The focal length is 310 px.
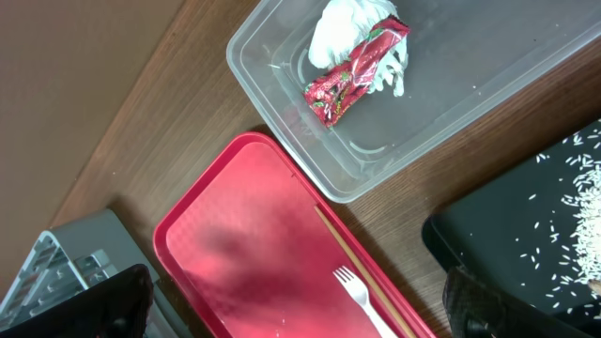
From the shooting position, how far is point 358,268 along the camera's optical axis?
14.71 inches

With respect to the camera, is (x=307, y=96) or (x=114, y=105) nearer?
(x=307, y=96)

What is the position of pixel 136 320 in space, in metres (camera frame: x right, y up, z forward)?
(-0.046, -0.044, 0.086)

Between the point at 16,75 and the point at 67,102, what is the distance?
0.260 ft

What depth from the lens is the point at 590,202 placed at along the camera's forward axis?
0.905ft

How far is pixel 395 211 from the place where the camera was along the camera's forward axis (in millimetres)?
351

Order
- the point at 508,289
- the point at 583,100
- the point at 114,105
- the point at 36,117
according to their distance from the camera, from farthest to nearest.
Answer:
the point at 114,105
the point at 36,117
the point at 508,289
the point at 583,100

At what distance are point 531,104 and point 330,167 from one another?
0.198 m

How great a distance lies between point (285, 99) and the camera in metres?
0.331

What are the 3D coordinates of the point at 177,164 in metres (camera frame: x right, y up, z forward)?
(-0.185, 0.005, 0.470)

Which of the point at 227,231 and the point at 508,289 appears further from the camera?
the point at 227,231

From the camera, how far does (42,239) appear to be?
0.478 metres

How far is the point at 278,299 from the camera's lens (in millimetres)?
435

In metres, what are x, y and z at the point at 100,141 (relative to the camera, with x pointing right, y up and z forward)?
(-0.349, 0.047, 0.534)

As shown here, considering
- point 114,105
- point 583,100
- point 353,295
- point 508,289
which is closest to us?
point 583,100

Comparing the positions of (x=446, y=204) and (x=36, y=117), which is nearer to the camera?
(x=446, y=204)

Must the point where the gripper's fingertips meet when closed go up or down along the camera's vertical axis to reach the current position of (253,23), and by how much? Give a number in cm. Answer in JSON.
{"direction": "up", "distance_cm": 16.2}

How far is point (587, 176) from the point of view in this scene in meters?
0.274

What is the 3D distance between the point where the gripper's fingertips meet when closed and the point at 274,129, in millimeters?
196

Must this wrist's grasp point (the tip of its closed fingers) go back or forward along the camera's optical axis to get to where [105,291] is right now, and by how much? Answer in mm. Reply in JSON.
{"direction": "back", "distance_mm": 21}

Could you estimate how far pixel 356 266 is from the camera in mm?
373

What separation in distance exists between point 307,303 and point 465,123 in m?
0.310

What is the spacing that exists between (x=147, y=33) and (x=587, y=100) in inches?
19.96

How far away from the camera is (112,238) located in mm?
520

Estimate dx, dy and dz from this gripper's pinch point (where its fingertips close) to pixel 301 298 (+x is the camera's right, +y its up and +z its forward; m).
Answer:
(0.006, -0.145, 0.325)

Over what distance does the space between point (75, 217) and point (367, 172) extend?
588mm

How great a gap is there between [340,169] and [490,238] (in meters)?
0.171
